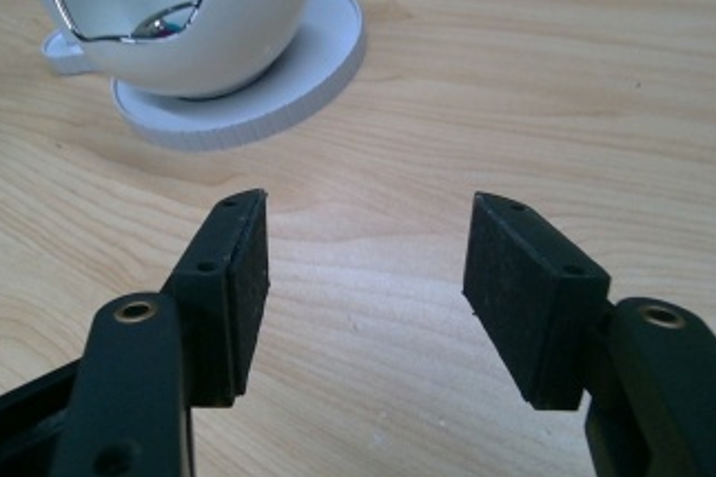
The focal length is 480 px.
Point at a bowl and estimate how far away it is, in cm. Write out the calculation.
Location: (207, 38)
Edges: (65, 22), (298, 22)
Apparent span = 298 - 65 = 233 px
Physical span ≈ 11.8 cm
Distance from the camera = focal length · physical span / apparent span = 480 · 11.8 / 233 = 24.3 cm
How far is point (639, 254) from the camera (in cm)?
18.5
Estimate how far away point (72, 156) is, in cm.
29.8
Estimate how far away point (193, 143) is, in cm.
27.1
